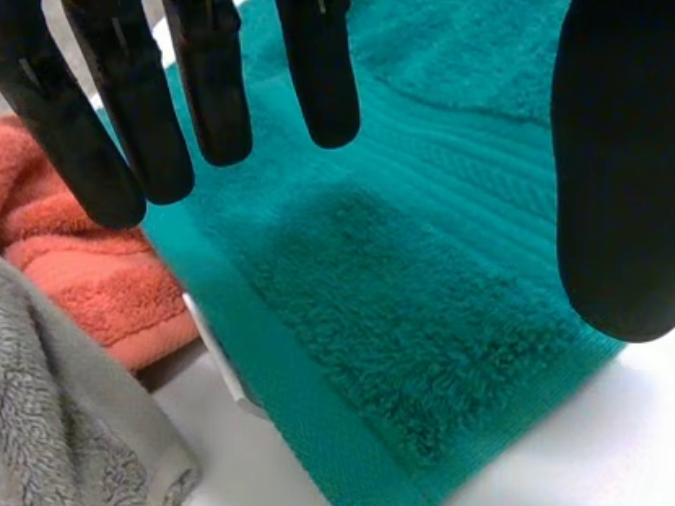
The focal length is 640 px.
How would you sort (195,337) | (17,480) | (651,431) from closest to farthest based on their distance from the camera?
1. (651,431)
2. (17,480)
3. (195,337)

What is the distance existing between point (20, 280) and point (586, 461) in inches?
6.56

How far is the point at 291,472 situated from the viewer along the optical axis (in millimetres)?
163

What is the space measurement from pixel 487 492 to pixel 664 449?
3.5 centimetres

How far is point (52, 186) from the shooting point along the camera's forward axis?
0.30 meters

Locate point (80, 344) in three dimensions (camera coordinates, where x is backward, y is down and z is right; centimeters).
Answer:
(-18.6, 2.7, -7.7)

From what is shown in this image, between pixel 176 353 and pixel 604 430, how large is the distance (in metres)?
0.14

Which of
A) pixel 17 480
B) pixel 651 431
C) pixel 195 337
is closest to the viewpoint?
pixel 651 431

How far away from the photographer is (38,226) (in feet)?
0.87

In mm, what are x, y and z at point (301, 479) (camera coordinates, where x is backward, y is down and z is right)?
(-161, 58, -9)

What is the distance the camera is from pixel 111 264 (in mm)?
231

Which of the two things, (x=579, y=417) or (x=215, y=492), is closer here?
(x=579, y=417)

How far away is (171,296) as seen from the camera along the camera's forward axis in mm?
216

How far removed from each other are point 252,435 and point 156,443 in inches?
1.08

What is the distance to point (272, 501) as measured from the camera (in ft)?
0.52

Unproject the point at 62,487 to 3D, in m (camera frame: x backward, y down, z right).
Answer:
(-0.165, 0.063, -0.074)

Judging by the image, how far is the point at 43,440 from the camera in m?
0.17

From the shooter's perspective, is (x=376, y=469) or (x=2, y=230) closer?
(x=376, y=469)

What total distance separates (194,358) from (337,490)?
0.09 m

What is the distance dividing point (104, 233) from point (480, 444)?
185mm

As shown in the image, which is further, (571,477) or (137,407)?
(137,407)

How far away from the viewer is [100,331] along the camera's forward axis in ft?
0.68

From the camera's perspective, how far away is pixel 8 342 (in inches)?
6.49
